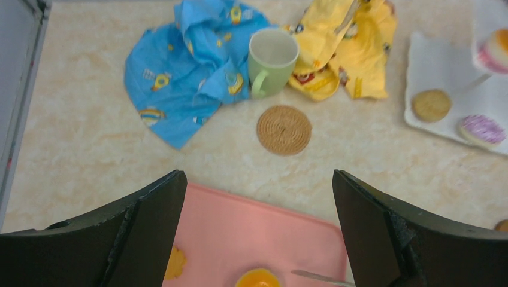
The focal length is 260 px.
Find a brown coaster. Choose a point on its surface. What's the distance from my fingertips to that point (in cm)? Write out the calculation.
Where the fingertips would meet: at (258, 177), depth ≈ 14.9 cm
Brown coaster: at (284, 130), depth ≈ 46.7 cm
Forward = object depth − fingertip depth = 46.7 − 14.9 = 31.8 cm
Right of the fingertips ≈ 4.7 cm
Down from the fingertips ≈ -4.4 cm
Distance = √(forward² + right² + down²) = √(31.8² + 4.7² + (-4.4)²) = 32.4 cm
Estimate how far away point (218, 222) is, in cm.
39.8
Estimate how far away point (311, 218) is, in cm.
40.5
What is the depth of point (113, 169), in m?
0.416
